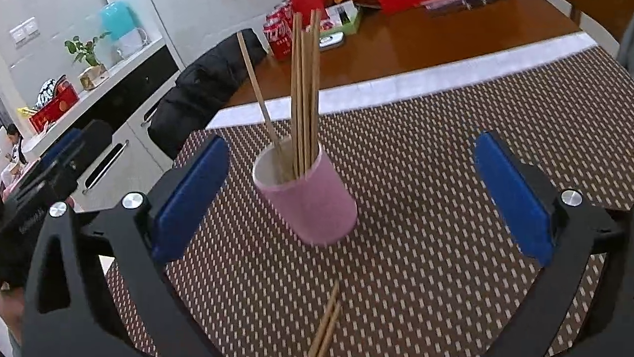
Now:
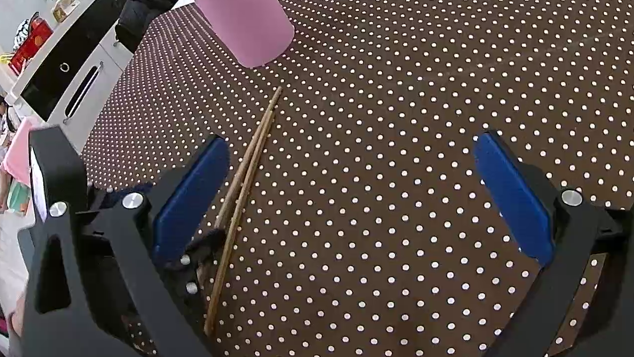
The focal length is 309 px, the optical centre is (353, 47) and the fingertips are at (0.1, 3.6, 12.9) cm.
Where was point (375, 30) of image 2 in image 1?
[444, 227]
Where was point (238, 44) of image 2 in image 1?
[299, 221]
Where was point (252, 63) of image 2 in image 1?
[313, 238]
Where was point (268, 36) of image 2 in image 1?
[331, 220]
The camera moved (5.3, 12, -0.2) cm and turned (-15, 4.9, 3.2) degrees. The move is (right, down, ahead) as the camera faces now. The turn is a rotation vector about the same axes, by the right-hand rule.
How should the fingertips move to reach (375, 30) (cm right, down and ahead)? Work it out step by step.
In image 1: (444, 227)
Lens distortion: too large to triangulate
Estimated depth ≈ 31.8 cm
Right of the camera = (x - centre x) × depth / focal length = (375 - 353) × 31.8 / 309 = 2.3 cm
Down from the camera = (y - centre y) × depth / focal length = (30 - 47) × 31.8 / 309 = -1.7 cm
Offset = (right, down, depth) - fingertips = (2.3, -1.7, 31.8) - (0.1, 3.6, 12.9) = (2.2, -5.3, 18.9) cm
Between the fingers? no
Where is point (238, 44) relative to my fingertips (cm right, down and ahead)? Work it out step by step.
In image 1: (299, 221)
Lens distortion: too large to triangulate
Estimated depth ≈ 32.4 cm
Right of the camera ≈ -12.6 cm
Down from the camera ≈ -0.4 cm
Offset = (right, down, depth) - fingertips = (-12.6, -0.4, 32.4) - (0.1, 3.6, 12.9) = (-12.7, -4.0, 19.5) cm
Between the fingers? no
